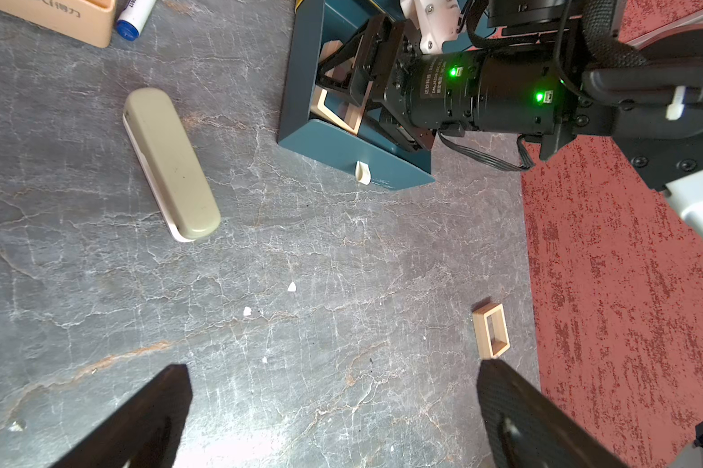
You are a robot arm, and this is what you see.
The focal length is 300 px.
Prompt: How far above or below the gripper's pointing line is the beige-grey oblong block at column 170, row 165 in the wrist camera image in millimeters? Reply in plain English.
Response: The vertical component of the beige-grey oblong block at column 170, row 165's offset from the gripper axis, in the wrist image, is 16 mm up.

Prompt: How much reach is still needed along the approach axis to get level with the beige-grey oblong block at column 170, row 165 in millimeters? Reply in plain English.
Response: In the gripper's forward direction, the gap from the tips to the beige-grey oblong block at column 170, row 165 measures 136 mm.

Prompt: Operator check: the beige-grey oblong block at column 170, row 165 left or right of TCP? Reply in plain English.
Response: Compared with the jaws, the beige-grey oblong block at column 170, row 165 is off to the left.

